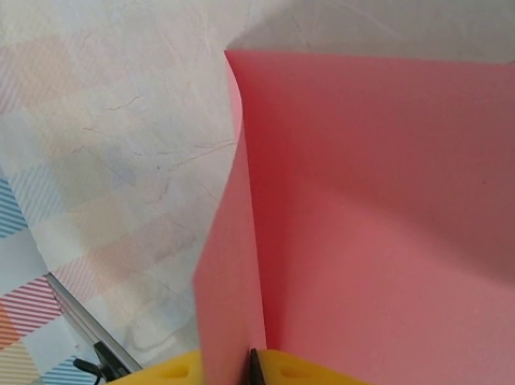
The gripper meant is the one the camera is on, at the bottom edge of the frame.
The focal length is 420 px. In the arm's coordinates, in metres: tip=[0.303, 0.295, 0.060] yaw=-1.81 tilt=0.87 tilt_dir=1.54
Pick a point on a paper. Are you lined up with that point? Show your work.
Paper: at (413, 183)
Where the gripper would land if lowered straight down: (368, 265)
Offset right in the picture: about 0.006 m
Offset up in the picture: about 0.030 m
Picture right, in the arm's axes = (cos(yaw), sin(yaw)) = (cos(-1.81), sin(-1.81)) = (-0.237, -0.972)
Picture up, in the arm's axes = (-sin(yaw), cos(yaw)) = (0.972, -0.237)
Move = offset right * picture right + offset up * picture up = 0.006 * (-0.237, -0.972) + 0.030 * (0.972, -0.237) = (0.028, -0.013) m
Goal = tip + move = (0.303, 0.295) + (0.028, -0.013) = (0.331, 0.282) m
Length of the move = sqrt(0.028^2 + (-0.013)^2) = 0.031 m
Lined up (within 0.02 m)? 0.031 >= 0.02, so no
